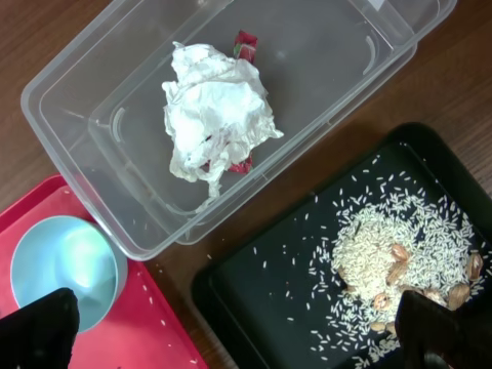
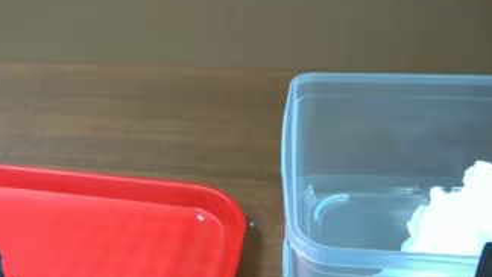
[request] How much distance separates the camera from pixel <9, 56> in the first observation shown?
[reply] 398 millimeters
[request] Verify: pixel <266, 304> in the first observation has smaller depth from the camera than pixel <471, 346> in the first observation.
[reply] No
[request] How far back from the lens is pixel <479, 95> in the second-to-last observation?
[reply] 329 millimeters
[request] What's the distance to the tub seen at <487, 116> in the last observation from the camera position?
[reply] 369 millimeters
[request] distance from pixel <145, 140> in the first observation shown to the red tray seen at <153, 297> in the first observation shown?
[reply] 173 millimeters
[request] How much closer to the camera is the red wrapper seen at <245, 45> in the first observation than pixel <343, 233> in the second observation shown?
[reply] 50 millimeters
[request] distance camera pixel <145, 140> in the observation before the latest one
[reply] 367 millimeters
